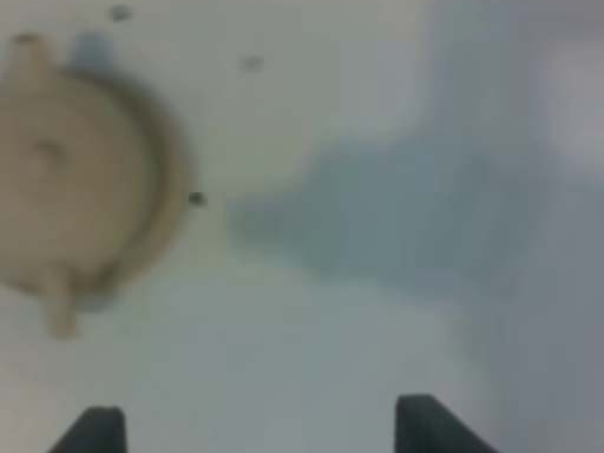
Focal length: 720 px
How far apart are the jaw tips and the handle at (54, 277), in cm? Approx. 18.5 cm
